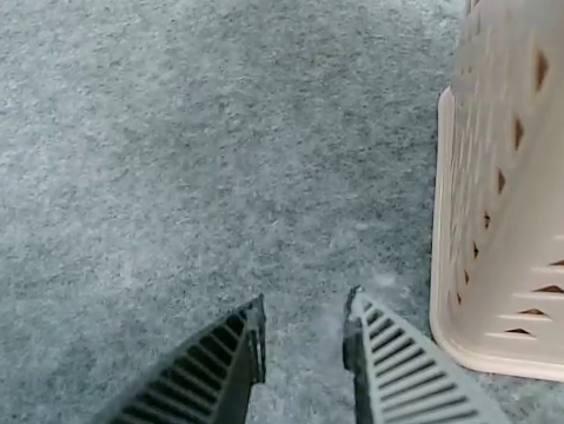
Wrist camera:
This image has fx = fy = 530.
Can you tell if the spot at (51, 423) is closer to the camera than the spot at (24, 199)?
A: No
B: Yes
B
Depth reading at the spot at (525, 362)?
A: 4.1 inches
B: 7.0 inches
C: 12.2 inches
B
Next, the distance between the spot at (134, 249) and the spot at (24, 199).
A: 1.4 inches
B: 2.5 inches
B
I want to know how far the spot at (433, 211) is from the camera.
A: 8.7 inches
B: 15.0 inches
A
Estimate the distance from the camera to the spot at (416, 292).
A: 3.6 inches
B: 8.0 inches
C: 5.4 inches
B
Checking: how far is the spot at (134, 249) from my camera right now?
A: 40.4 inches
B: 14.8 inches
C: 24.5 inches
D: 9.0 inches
D
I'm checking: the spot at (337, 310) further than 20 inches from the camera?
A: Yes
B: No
B
